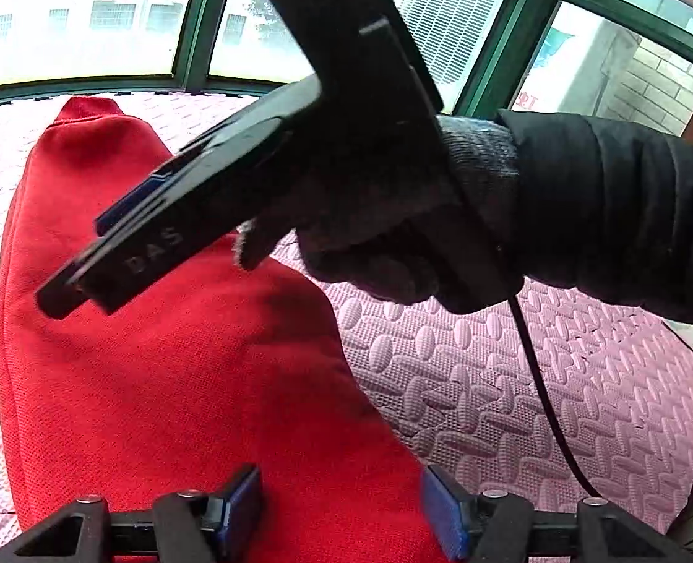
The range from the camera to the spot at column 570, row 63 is 39.3 in.
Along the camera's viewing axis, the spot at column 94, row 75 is 22.0 in out.
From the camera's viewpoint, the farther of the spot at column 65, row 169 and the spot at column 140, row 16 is the spot at column 140, row 16.
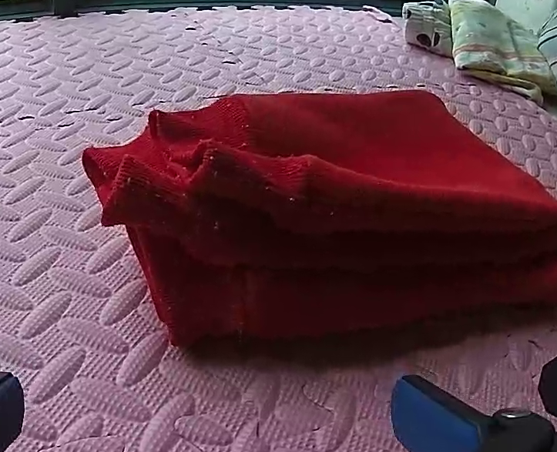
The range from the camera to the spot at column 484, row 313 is 11.3 in.
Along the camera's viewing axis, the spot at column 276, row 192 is 8.6 in out.
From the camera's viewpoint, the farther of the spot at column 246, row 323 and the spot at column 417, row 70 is the spot at column 417, row 70.
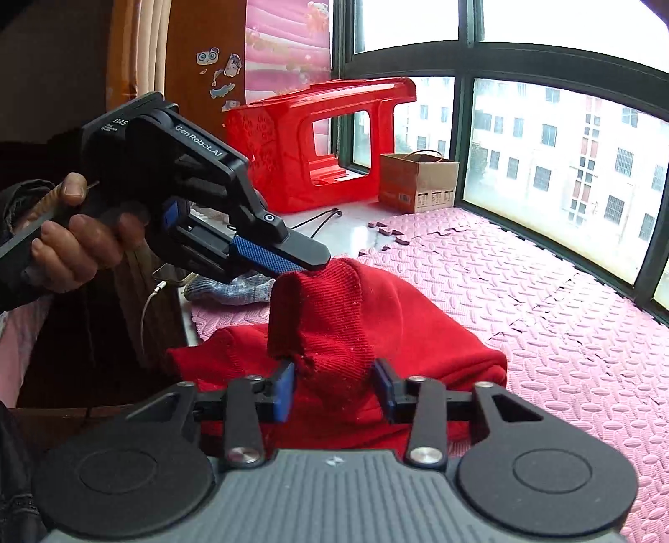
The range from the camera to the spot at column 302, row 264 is 6.5 in.
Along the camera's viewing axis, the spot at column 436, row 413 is 2.8 in out.
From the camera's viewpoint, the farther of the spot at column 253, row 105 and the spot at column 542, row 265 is the spot at column 253, row 105.
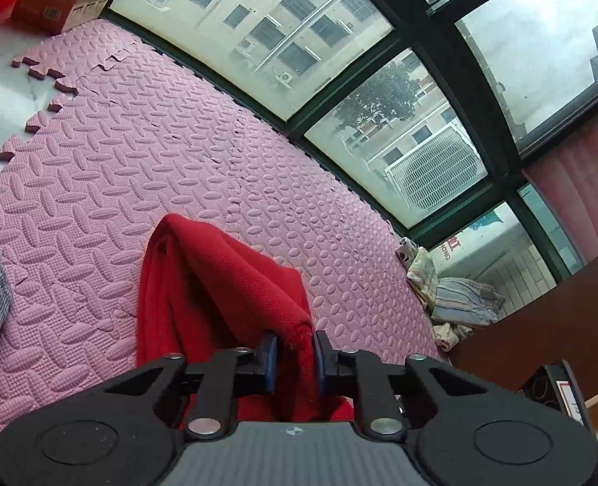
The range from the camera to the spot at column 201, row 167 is 16.3 in.
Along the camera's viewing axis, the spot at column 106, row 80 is 14.1 in out.
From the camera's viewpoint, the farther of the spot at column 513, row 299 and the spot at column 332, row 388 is the spot at column 513, row 299.
